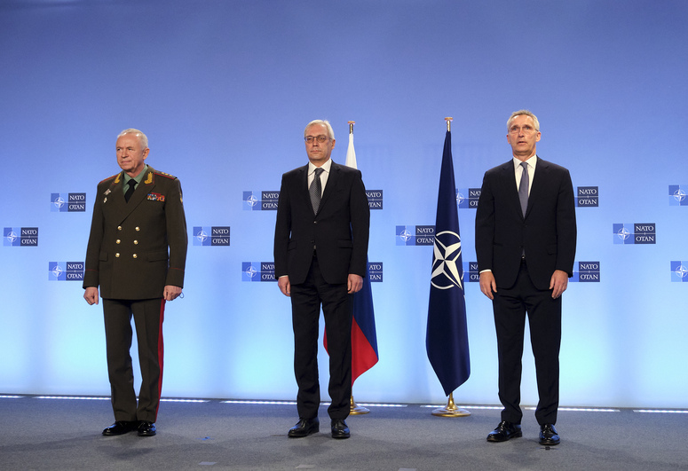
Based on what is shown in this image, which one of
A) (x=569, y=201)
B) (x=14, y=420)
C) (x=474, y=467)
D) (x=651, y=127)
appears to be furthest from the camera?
(x=651, y=127)

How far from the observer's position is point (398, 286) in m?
4.95

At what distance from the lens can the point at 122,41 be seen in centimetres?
542

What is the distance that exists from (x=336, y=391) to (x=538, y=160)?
167 cm

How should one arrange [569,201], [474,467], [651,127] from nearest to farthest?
1. [474,467]
2. [569,201]
3. [651,127]

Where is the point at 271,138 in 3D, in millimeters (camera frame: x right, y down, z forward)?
(-591, -785, 5188)

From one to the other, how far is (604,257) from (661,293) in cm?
47

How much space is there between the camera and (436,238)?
4543mm

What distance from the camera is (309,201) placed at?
11.8 ft

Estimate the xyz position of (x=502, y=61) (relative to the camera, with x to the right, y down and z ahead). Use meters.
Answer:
(1.24, -1.35, 4.98)

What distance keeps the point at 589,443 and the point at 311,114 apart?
3166mm

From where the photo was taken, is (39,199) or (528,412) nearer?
(528,412)

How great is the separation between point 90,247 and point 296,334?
4.32ft

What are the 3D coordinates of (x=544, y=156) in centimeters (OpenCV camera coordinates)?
(153, -60, 486)

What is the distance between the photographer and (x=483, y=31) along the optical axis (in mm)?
5016

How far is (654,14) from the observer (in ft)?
15.8

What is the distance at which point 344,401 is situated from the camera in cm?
351

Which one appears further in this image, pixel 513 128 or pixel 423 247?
pixel 423 247

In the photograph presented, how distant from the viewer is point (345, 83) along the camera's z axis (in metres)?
5.14

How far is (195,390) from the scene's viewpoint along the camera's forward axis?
16.6ft

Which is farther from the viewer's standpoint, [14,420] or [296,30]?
[296,30]

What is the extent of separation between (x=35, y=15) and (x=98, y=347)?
2.91 metres

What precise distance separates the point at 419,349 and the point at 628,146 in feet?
7.15
